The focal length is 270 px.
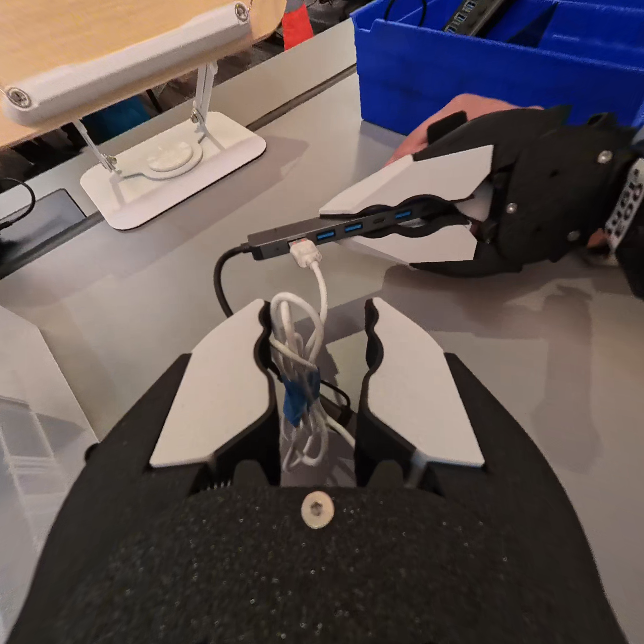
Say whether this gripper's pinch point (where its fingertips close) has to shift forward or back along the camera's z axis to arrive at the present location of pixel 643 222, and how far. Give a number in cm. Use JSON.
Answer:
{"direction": "back", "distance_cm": 3.2}

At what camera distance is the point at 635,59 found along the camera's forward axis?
0.303 metres

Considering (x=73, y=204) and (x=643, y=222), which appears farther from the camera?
(x=73, y=204)

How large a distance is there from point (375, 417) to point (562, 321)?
0.230m

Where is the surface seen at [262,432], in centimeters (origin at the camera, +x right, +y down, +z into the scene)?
(-1.5, 2.8, 6.9)

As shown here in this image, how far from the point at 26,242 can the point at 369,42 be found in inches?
18.08

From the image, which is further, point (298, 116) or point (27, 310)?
point (298, 116)

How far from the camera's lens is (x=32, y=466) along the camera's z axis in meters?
0.137

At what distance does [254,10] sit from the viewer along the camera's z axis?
10.15 inches

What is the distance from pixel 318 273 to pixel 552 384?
187 millimetres

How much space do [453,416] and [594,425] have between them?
18.8cm

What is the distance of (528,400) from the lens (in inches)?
7.48

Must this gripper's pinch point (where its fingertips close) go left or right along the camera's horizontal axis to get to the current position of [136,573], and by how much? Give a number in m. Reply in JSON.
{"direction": "left", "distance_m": 0.027}

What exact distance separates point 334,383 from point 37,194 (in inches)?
19.11

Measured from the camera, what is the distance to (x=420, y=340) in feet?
0.317

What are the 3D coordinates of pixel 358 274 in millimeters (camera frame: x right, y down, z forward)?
(34, -45, 256)

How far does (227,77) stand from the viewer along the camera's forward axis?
2038mm

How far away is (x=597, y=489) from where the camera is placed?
0.163 metres

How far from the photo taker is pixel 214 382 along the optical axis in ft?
0.262

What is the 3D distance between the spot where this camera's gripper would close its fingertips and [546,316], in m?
0.197

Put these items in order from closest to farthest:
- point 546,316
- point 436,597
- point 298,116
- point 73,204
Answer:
point 436,597 < point 546,316 < point 73,204 < point 298,116

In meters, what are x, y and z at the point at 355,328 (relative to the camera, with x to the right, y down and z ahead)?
(0.028, 0.006, 0.230)

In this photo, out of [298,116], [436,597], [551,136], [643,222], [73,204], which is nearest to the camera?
[436,597]

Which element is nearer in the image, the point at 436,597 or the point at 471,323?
the point at 436,597

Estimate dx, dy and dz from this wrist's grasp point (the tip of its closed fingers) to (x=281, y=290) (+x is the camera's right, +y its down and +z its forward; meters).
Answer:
(-0.037, -0.020, 0.113)

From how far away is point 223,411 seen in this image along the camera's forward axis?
0.234ft

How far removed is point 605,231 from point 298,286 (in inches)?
8.21
